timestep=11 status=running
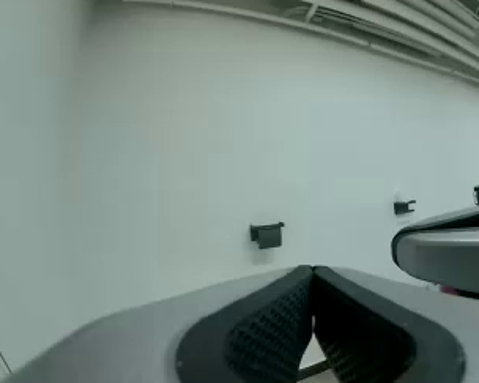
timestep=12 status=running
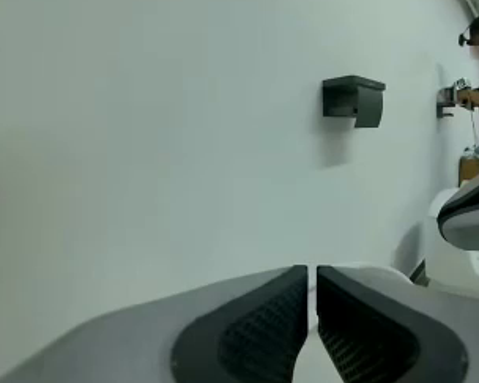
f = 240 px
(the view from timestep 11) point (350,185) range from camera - 152 cm.
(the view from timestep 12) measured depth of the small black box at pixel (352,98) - 49 cm.
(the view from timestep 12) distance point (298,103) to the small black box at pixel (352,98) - 13 cm.
